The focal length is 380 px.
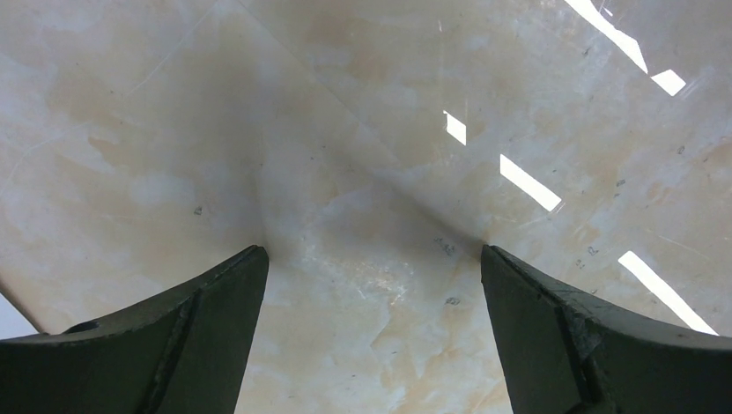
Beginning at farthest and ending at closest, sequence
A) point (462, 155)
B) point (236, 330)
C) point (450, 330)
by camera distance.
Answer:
point (450, 330), point (462, 155), point (236, 330)

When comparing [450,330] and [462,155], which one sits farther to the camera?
[450,330]

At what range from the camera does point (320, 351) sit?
17.1 centimetres

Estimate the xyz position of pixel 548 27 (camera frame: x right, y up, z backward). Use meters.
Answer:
(0.059, 0.058, -0.122)

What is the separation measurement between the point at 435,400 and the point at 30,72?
0.210 meters

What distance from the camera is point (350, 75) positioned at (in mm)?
130

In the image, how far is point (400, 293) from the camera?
159 mm

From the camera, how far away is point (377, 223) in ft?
0.487

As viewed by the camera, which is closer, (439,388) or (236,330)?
(236,330)

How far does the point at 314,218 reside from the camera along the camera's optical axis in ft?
0.489

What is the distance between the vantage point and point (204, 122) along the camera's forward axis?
13.8cm

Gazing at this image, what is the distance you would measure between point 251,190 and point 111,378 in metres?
0.091

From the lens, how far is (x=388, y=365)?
0.566 feet

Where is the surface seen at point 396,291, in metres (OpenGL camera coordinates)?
(0.013, -0.035, -0.159)

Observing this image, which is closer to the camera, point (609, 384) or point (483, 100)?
point (609, 384)

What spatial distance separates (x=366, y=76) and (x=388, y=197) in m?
0.044

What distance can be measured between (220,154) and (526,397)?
12.8 cm

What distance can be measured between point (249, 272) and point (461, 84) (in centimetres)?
9.6

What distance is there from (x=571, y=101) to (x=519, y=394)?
0.319ft

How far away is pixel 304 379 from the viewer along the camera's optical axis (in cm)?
17.7

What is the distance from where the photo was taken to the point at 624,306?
0.513 feet

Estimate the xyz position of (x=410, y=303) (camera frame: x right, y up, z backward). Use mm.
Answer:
(19, -41, -160)

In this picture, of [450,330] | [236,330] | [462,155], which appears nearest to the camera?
[236,330]
